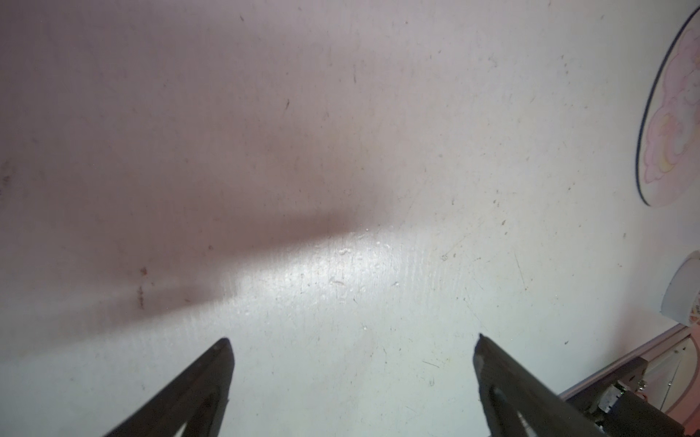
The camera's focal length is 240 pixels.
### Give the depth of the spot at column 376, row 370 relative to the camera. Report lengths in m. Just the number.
0.165

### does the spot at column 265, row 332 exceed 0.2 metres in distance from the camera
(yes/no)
no

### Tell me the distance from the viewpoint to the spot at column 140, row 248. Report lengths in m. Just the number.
0.097

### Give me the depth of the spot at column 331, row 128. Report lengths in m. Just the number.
0.115

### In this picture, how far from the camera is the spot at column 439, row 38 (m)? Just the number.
0.124

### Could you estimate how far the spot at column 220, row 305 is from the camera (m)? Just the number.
0.115

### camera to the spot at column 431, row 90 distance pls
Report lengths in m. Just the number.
0.130

